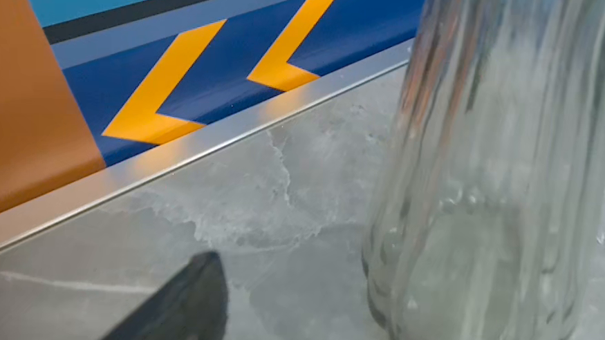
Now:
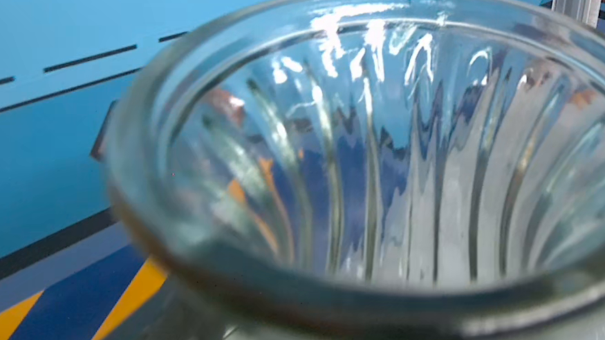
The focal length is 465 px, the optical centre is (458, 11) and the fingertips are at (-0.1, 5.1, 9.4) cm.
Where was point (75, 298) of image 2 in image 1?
[246, 31]
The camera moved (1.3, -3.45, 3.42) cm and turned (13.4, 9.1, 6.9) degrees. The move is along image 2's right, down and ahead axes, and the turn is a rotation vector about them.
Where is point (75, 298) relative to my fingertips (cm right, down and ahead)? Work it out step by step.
In image 1: (246, 31)
Lens distortion: small, but non-square pixels can throw off triangulation
Depth by eye ≈ 23.1 cm
Right of the camera ≈ -19.0 cm
Down from the camera ≈ 13.4 cm
From the fingertips = (right, down, depth) - fingertips = (-19.0, 13.4, 23.1) - (-0.1, 5.1, 9.4) = (-18.9, 8.3, 13.7) cm
Between the fingers? no
